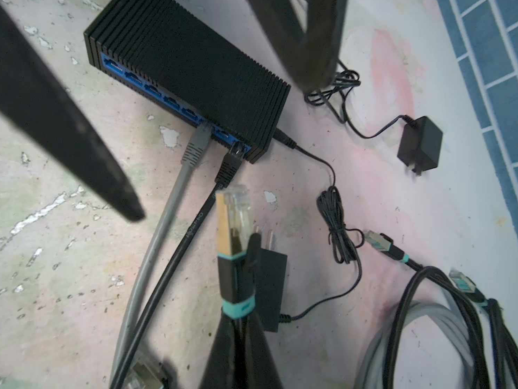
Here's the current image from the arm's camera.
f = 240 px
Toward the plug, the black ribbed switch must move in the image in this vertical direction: down.
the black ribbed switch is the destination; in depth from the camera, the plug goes farther
